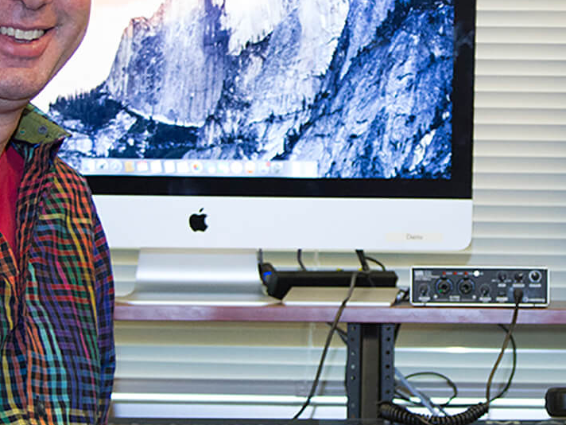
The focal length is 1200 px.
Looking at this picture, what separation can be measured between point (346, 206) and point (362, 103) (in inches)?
5.9

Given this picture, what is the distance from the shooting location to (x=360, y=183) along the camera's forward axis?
5.63 feet

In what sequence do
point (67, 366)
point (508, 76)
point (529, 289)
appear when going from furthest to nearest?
point (508, 76), point (529, 289), point (67, 366)

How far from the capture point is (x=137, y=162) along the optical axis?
1725 mm

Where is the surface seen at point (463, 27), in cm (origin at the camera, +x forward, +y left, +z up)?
(172, -26, 27)

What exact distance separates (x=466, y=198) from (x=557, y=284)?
18.8 inches

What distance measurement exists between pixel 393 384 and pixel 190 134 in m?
0.46

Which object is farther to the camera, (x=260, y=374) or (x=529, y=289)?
(x=260, y=374)

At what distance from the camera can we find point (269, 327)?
214 cm

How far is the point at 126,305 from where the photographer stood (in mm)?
1609

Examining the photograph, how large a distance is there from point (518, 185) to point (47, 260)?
112 cm

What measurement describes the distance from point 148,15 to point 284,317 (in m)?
0.48

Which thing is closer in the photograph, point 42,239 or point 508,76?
point 42,239

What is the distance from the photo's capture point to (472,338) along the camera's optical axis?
6.97 feet

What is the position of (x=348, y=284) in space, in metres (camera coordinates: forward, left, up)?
(1.73, -0.09, -0.10)

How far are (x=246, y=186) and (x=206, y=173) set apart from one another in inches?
2.4

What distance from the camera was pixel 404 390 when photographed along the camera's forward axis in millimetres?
1907

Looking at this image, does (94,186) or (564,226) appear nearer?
(94,186)

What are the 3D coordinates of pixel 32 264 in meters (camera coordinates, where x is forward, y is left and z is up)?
(1.20, 0.25, -0.05)

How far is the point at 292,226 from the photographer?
5.63ft

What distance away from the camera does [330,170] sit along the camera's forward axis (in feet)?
5.63

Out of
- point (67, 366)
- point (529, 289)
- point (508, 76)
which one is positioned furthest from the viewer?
point (508, 76)

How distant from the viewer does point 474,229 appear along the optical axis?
2.14 metres
